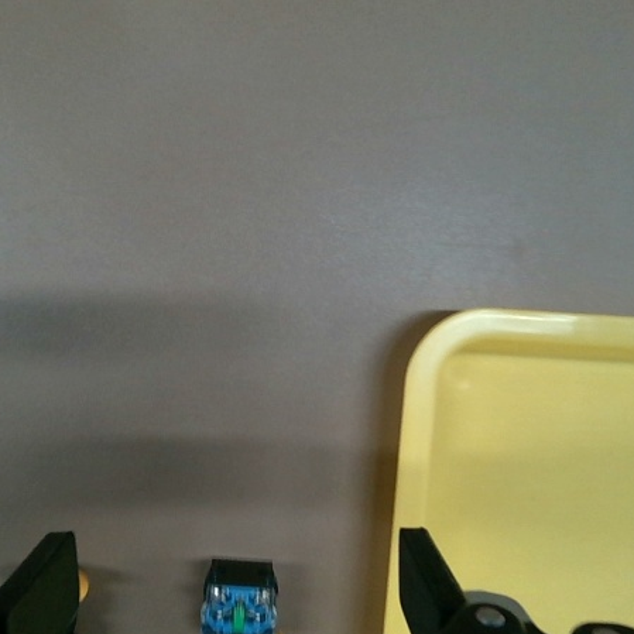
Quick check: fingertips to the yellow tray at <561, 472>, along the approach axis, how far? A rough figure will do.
roughly 12 centimeters

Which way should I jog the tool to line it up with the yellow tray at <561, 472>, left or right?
right

